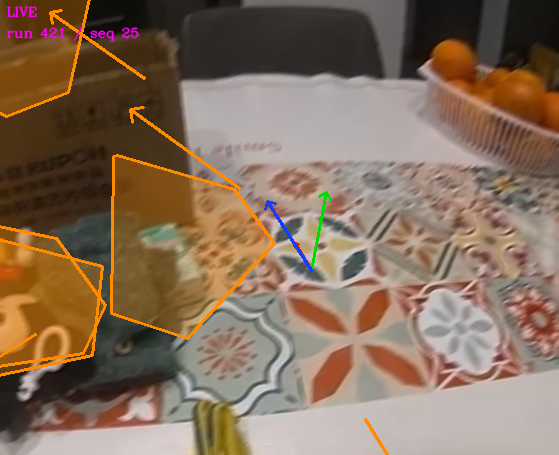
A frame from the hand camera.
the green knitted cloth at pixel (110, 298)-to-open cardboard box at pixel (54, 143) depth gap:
2.0 inches
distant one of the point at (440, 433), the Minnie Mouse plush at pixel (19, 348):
the point at (440, 433)
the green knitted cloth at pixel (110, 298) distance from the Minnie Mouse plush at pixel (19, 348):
2.6 inches
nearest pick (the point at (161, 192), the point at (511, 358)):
the point at (511, 358)
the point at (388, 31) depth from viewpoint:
60.0 inches
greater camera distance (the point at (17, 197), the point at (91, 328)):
the point at (17, 197)
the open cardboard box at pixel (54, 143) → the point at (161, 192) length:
3.9 inches
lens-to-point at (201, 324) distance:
12.1 inches
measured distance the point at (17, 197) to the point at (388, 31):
61.1 inches
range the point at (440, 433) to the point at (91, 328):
9.5 inches
